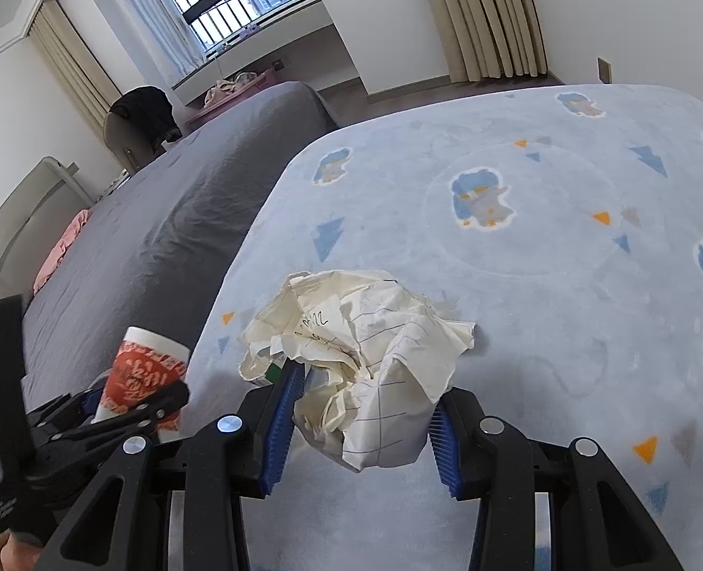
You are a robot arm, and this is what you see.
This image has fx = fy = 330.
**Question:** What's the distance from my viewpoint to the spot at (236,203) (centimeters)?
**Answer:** 65.4

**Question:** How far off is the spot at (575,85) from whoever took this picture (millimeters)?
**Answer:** 324

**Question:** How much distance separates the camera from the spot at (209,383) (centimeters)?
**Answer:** 25.5

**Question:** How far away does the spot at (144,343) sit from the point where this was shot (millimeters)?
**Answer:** 191

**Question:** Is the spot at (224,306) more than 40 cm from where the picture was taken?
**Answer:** Nope.

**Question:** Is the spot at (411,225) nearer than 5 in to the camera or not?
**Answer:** Nope.

